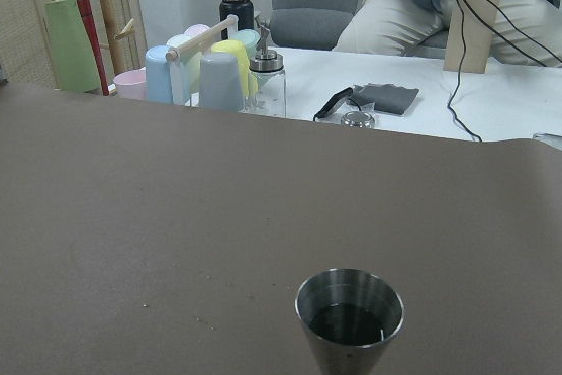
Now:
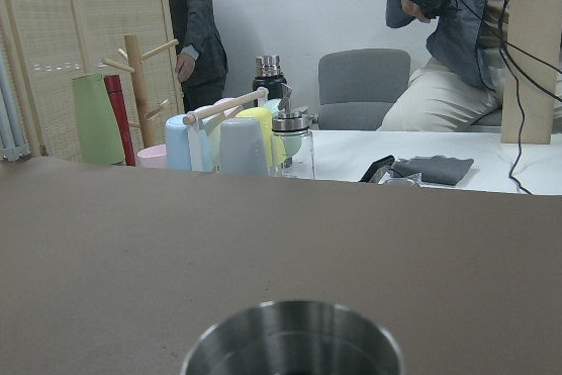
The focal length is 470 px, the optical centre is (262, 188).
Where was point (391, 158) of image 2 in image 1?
[350, 90]
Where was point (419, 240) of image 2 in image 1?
[380, 181]
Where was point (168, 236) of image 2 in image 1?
[174, 175]
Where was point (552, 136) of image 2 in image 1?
[487, 66]
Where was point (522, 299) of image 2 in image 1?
[452, 232]
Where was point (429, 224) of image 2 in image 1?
[387, 167]
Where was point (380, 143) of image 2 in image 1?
[336, 65]
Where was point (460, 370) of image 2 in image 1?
[410, 284]
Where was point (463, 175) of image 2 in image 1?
[409, 104]
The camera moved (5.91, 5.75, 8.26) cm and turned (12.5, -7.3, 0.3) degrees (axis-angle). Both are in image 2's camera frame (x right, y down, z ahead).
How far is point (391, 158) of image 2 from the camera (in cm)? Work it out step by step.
Same point in image 1: (350, 90)
Lens distortion: small
Corrected for the turn = (350, 90) rotated by (-12.5, 7.3, -0.3) degrees = (411, 192)
Parallax in y = 192 - 158 = 34 px
Pixels from centre = 192 - 188 = 4 px
Depth = (focal length * move down - pixels from centre * move ahead) / parallax = (470 * 5.75 - 4 * 8.26) / 34 = (2702.5 - 33.04) / 34 = 2669.46 / 34 = 78.5 cm
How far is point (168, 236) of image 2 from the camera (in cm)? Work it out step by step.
Same point in image 1: (174, 175)
Lens distortion: small
Corrected for the turn = (174, 175) rotated by (-12.5, 7.3, -0.3) degrees = (234, 278)
Parallax in x = 234 - 168 = 66 px
Pixels from centre = 234 - 262 = -28 px
Depth = (focal length * move right - pixels from centre * move ahead) / parallax = (470 * 5.91 - (-28) * 8.26) / 66 = (2777.7 - (-231.28)) / 66 = 3008.98 / 66 = 45.6 cm
